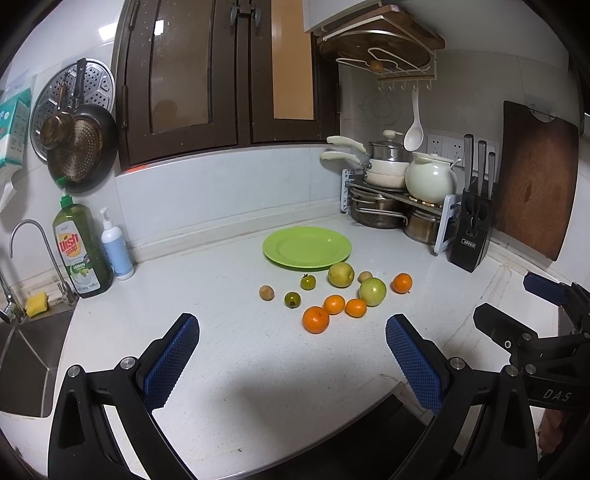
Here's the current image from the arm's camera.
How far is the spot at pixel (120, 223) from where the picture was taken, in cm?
About 48.6 cm
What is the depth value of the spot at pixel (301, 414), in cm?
About 21.8 cm
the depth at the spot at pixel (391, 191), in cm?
About 63.0 cm
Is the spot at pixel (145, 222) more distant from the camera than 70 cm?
No
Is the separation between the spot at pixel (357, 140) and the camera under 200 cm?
Yes
